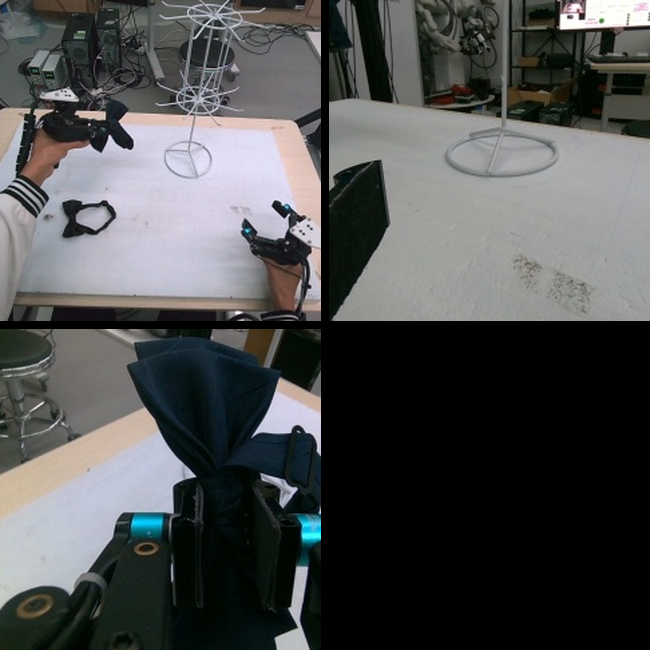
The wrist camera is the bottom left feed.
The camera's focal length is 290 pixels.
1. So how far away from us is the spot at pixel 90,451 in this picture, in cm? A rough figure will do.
It's roughly 40 centimetres from the lens.
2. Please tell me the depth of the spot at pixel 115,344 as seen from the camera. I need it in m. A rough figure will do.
The camera is 2.13 metres from the spot at pixel 115,344.
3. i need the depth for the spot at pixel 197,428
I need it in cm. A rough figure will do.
About 8 centimetres.
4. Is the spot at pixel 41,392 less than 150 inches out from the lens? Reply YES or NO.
YES
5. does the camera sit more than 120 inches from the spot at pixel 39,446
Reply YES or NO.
NO
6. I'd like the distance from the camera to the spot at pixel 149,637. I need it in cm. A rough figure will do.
4 centimetres from the camera.
